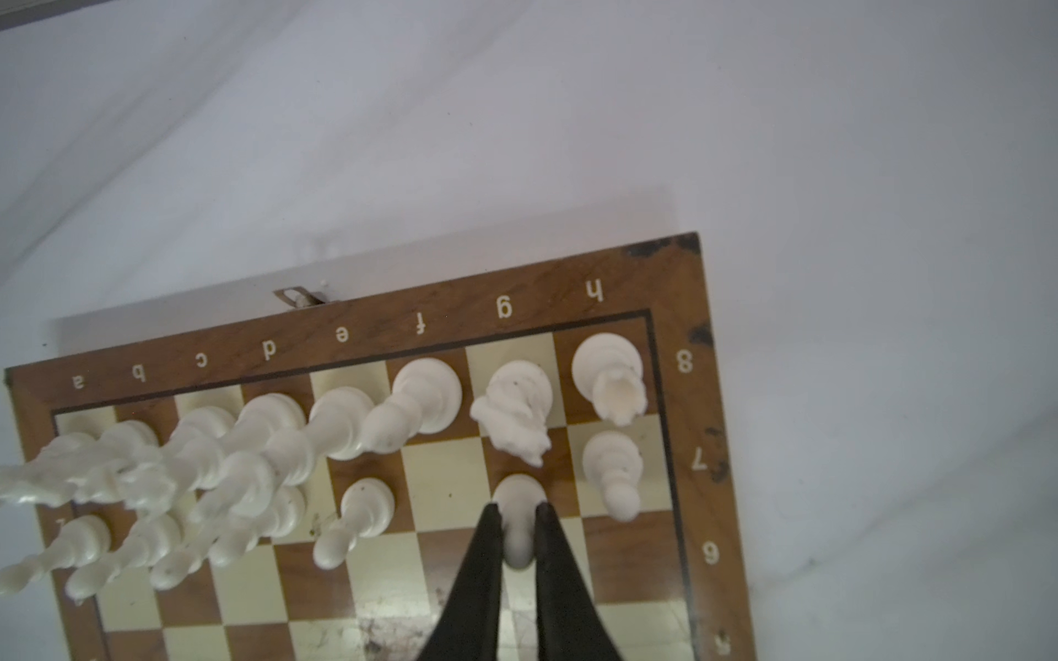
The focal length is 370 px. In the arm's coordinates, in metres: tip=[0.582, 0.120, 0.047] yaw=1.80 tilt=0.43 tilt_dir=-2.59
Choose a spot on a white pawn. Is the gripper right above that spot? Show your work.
White pawn: at (518, 494)
Where the gripper would land: (511, 524)
Gap right in the picture ≈ 0.001 m
Gap up in the picture ≈ 0.004 m
Picture right, in the arm's axes = (cos(yaw), sin(yaw)) = (cos(1.80), sin(1.80)) = (-0.227, 0.974)
Picture up, in the arm's axes = (-sin(yaw), cos(yaw)) = (-0.974, -0.227)
Move = gap right * picture right + gap up * picture up = 0.001 * (-0.227, 0.974) + 0.004 * (-0.974, -0.227) = (-0.004, 0.000) m
Goal = tip + move = (0.582, 0.120) + (-0.004, 0.000) = (0.578, 0.120) m
Length of the move = sqrt((-0.004)^2 + 0.000^2) = 0.004 m
Lined up (within 0.02 m)? 0.004 < 0.02, so yes
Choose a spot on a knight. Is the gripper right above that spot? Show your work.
Knight: at (516, 415)
Where the gripper would land: (511, 524)
Gap right in the picture ≈ 0.003 m
Gap up in the picture ≈ 0.030 m
Picture right, in the arm's axes = (cos(yaw), sin(yaw)) = (cos(1.80), sin(1.80)) = (-0.227, 0.974)
Picture up, in the arm's axes = (-sin(yaw), cos(yaw)) = (-0.974, -0.227)
Move = gap right * picture right + gap up * picture up = 0.003 * (-0.227, 0.974) + 0.030 * (-0.974, -0.227) = (-0.030, -0.004) m
Goal = tip + move = (0.582, 0.120) + (-0.030, -0.004) = (0.552, 0.116) m
Length of the move = sqrt((-0.030)^2 + (-0.004)^2) = 0.030 m
Lined up (within 0.02 m)? 0.030 >= 0.02, so no
